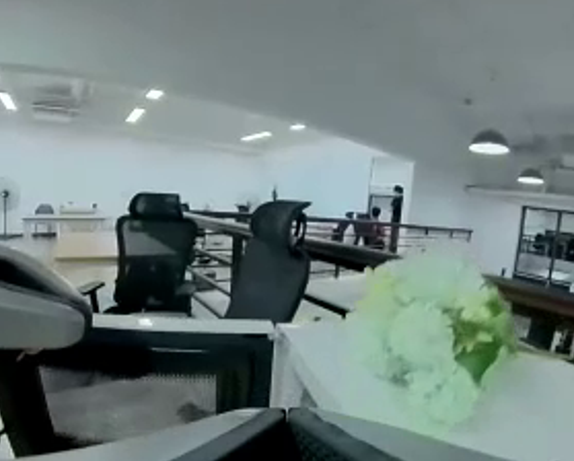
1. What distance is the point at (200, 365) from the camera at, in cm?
31.7
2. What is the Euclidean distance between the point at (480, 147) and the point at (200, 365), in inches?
176.3
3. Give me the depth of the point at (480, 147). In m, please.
3.707
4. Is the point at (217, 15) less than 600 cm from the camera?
Yes.
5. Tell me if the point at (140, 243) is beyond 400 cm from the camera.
No.
